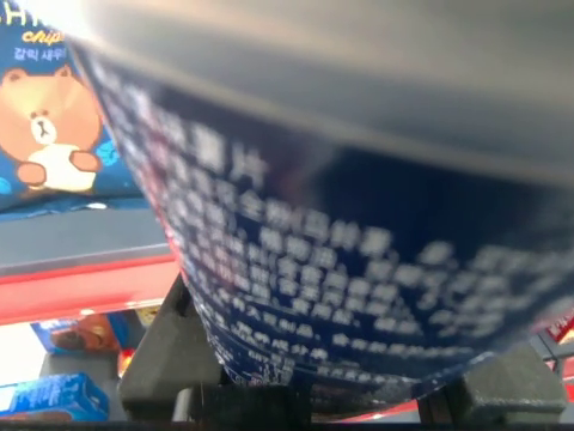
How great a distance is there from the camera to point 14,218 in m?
0.327

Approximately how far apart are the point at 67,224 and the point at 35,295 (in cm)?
6.2

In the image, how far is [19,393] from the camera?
0.519m

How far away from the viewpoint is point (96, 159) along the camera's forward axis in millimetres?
295

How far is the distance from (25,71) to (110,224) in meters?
0.126

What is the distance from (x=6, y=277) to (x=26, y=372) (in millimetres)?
414

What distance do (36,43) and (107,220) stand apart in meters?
0.139

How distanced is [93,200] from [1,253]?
0.255 ft

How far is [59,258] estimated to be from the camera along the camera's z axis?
299 mm

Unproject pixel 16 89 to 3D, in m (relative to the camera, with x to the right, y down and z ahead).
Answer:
(-0.192, -0.089, 0.276)

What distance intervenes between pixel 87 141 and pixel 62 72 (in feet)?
0.163

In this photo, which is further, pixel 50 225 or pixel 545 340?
pixel 545 340

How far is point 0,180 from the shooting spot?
0.975ft

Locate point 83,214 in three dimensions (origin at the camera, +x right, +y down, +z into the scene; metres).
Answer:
(-0.173, 0.000, 0.332)

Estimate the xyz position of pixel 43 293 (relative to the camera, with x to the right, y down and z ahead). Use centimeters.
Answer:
(-18.4, 5.9, 29.3)

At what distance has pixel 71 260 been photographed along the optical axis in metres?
0.298

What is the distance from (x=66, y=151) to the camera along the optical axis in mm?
288

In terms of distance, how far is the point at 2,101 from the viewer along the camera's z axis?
0.909 ft

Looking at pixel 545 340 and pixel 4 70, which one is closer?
pixel 4 70

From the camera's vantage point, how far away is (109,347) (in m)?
0.648
